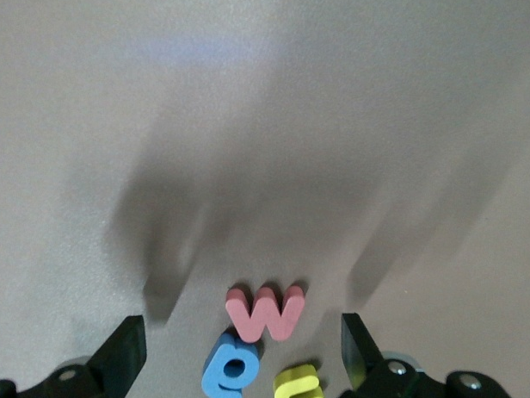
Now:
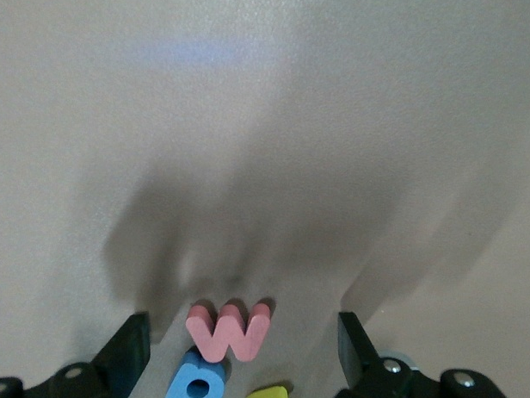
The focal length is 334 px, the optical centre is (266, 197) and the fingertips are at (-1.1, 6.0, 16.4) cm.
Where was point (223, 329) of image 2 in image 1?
[260, 311]
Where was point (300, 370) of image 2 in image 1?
[328, 348]
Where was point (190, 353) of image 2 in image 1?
[226, 334]
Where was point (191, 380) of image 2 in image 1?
[228, 360]
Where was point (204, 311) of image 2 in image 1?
[241, 294]
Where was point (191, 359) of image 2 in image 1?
[228, 340]
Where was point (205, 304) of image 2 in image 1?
[241, 287]
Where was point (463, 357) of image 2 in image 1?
[465, 346]
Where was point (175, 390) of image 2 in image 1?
[212, 370]
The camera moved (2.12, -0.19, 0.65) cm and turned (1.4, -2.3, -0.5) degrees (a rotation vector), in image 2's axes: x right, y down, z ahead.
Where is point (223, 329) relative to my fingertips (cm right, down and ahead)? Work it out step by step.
In image 1: (260, 311)
Lens distortion: small
Corrected for the turn = (260, 311) rotated by (-1.4, 2.3, 0.5) degrees = (272, 320)
Shift in x = 272 - 223 = 49 px
Pixels from centre = 272 - 266 = 6 px
Depth = (focal length · move right - pixels from centre · move ahead) / shift = (334 · 2.12 - 6 · 0.65) / 49 = (708.08 - 3.9) / 49 = 704.18 / 49 = 14.4 cm
Right of the camera = (x - centre x) · depth / focal length = (223 - 266) · 14.4 / 334 = -1.9 cm
Down from the camera = (y - centre y) · depth / focal length = (329 - 197) · 14.4 / 334 = 5.7 cm
From the fingertips = (right, down, depth) - fingertips = (-1.9, 5.7, 14.4) - (-1.1, 6.0, 16.4) = (-0.8, -0.3, -2.0) cm
If I closed now, would that point be between the fingertips? yes
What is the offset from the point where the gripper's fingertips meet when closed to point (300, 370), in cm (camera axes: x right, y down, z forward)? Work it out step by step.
In image 1: (328, 348)
Lens distortion: small
Corrected for the turn = (328, 348) rotated by (-1.4, 2.3, 0.5) degrees = (341, 360)
Shift in x = 341 - 300 = 41 px
Pixels from centre = 341 - 266 = 75 px
Depth = (focal length · move right - pixels from centre · move ahead) / shift = (334 · 2.12 - 75 · 0.65) / 41 = (708.08 - 48.75) / 41 = 659.33 / 41 = 16.1 cm
Right of the camera = (x - centre x) · depth / focal length = (300 - 266) · 16.1 / 334 = 1.6 cm
Down from the camera = (y - centre y) · depth / focal length = (370 - 197) · 16.1 / 334 = 8.3 cm
From the fingertips = (right, down, depth) - fingertips = (1.6, 8.3, 16.1) - (-1.1, 6.0, 16.4) = (2.7, 2.3, -0.3) cm
If I closed now, would that point be between the fingertips? no
